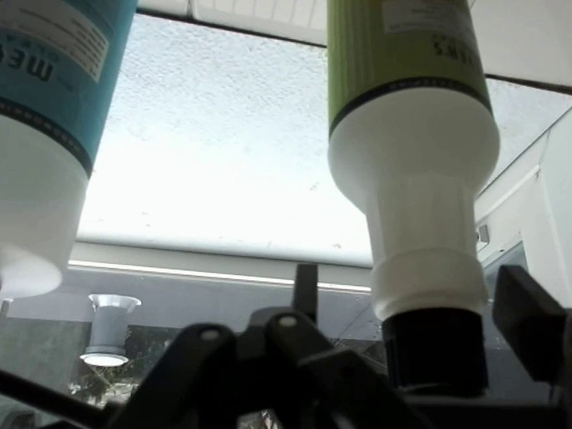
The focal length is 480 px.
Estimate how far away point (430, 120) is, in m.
0.172
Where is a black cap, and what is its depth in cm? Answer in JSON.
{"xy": [434, 352], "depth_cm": 14.7}
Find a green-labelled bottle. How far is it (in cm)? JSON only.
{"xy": [418, 158], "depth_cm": 17.1}
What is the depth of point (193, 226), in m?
0.499
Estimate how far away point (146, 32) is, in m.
0.281
